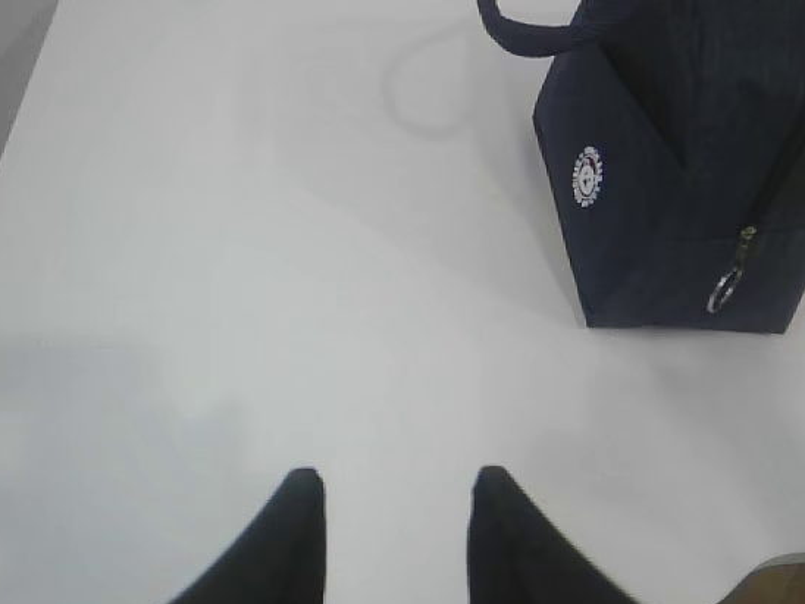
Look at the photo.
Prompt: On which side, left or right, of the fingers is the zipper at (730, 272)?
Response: Right

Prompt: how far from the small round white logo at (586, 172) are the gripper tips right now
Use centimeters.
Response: 34.1 cm

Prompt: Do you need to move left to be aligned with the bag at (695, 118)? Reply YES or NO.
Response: NO

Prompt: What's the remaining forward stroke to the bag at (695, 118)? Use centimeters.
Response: 21.6 cm

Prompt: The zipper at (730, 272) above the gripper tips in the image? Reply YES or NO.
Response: YES

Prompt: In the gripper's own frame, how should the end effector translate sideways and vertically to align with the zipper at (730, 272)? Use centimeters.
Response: Right by 16.8 cm / down by 2.8 cm

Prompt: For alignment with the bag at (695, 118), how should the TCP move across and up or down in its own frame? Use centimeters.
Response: Right by 12.6 cm / up by 4.9 cm

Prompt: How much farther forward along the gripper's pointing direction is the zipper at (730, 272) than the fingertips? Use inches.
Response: 9.8 in

